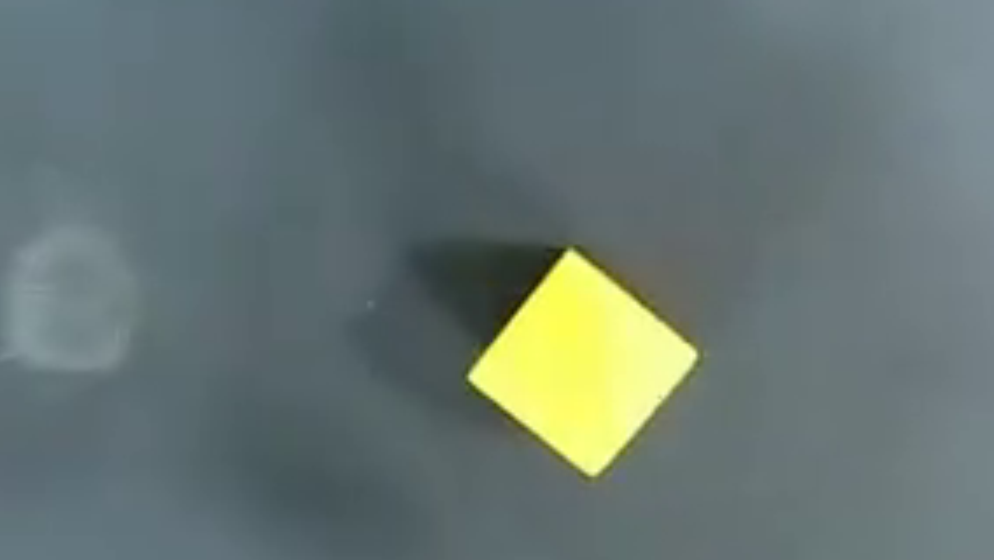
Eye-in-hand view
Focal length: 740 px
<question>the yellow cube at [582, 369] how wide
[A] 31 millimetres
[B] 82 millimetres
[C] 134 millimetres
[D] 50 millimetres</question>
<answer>A</answer>
